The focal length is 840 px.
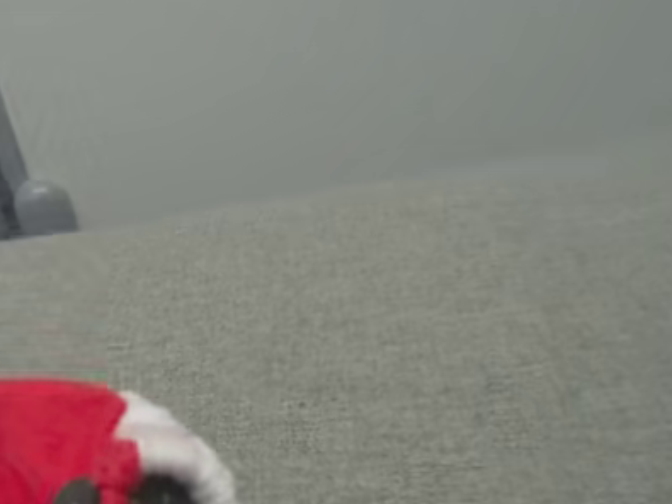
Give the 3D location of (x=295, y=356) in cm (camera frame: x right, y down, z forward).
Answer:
(-0.8, 2.2, 18.6)

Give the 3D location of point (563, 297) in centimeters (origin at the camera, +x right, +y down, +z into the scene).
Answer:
(4.6, 1.0, 19.4)

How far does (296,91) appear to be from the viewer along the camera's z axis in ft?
1.75

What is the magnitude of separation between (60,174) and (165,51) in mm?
111

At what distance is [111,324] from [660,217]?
12.6 cm

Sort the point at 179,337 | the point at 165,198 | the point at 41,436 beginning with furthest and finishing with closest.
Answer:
1. the point at 165,198
2. the point at 179,337
3. the point at 41,436

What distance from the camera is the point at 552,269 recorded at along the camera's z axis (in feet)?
0.67

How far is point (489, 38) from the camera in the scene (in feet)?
1.71

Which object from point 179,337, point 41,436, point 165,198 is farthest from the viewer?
point 165,198

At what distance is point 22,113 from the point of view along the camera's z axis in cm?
52.9

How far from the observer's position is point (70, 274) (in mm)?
222

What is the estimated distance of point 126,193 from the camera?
22.32 inches

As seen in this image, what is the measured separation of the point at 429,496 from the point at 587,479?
0.03 m

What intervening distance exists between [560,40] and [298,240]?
1.114 feet

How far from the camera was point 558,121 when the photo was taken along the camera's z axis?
552 millimetres

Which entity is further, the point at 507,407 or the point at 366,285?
the point at 366,285

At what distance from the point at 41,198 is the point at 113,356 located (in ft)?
1.28

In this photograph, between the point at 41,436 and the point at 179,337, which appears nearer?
the point at 41,436

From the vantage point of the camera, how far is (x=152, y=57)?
0.52 m

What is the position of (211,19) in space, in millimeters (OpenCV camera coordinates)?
(-72, -130, 506)

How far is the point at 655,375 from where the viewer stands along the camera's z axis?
0.559 ft

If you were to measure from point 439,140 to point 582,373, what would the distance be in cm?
39.3

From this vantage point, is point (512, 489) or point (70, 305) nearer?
point (512, 489)
